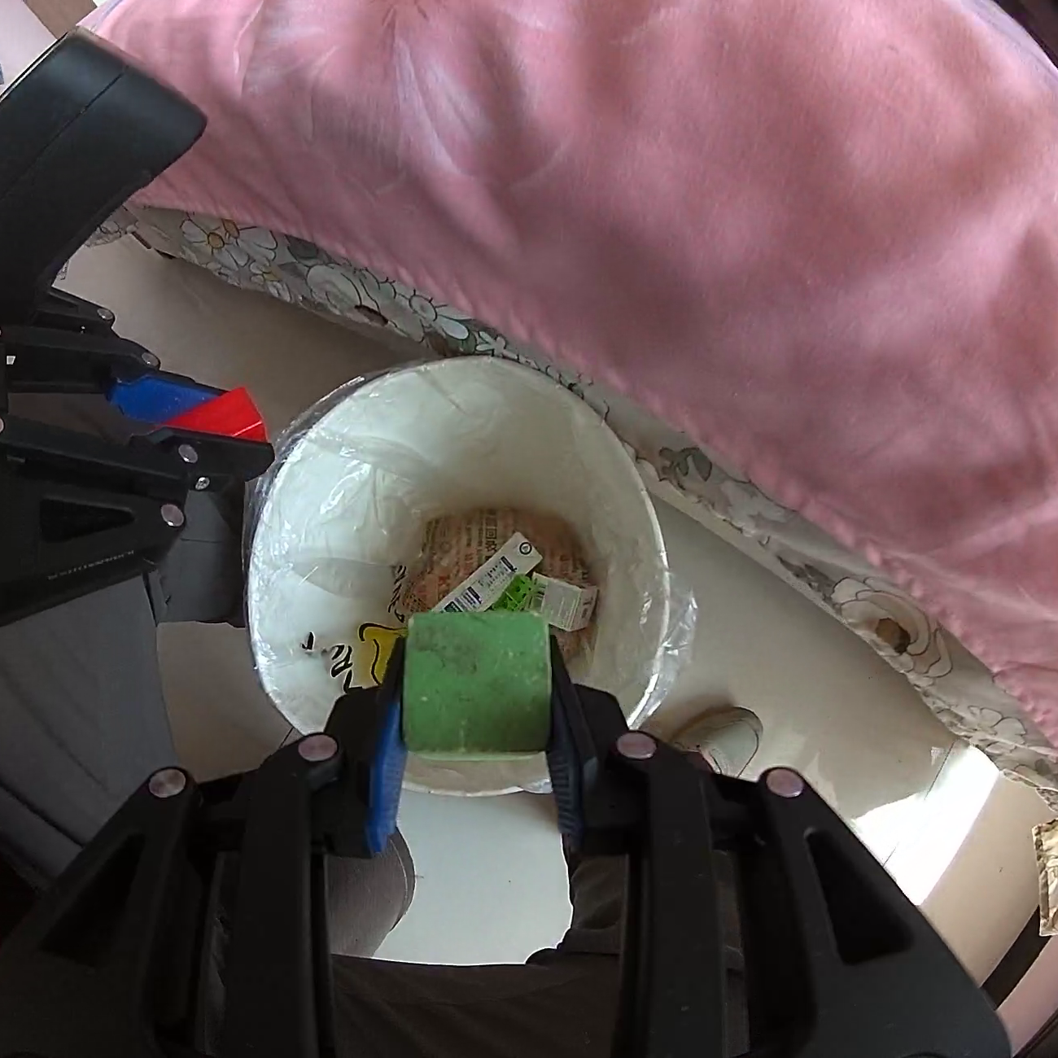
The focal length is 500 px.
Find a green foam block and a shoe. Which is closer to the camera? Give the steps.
Green foam block: pixel (477, 677), depth ≈ 9.6 cm
Shoe: pixel (725, 736), depth ≈ 42.9 cm
Depths: 9.6 < 42.9
Closer to the camera: green foam block
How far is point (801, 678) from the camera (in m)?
0.470
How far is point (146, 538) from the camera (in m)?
0.098
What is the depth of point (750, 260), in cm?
8.6
